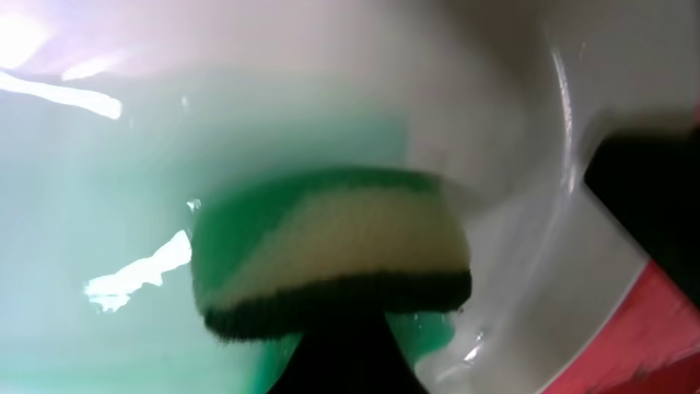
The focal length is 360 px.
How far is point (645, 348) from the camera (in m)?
0.155
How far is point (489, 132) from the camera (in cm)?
7.7
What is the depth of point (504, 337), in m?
0.125
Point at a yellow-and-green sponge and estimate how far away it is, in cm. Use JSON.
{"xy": [327, 246], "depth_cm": 7.3}
